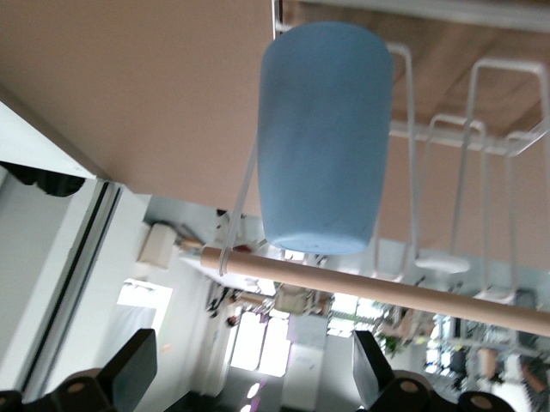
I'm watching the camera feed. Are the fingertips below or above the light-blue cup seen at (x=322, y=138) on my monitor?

Below.

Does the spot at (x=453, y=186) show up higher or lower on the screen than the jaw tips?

Higher.

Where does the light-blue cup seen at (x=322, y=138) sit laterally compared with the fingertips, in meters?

Right 0.033 m.

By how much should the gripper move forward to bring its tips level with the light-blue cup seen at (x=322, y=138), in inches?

0.4 in.

